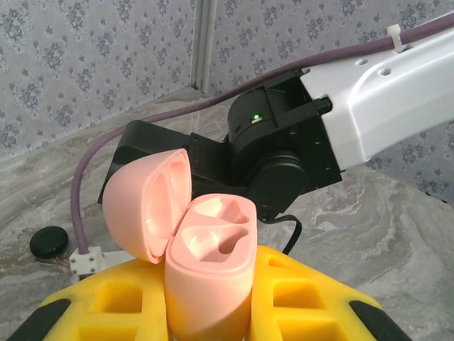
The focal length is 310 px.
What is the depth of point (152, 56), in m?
0.793
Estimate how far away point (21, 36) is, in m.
0.523
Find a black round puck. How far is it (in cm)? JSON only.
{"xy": [48, 242], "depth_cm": 42.5}
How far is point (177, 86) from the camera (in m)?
0.931
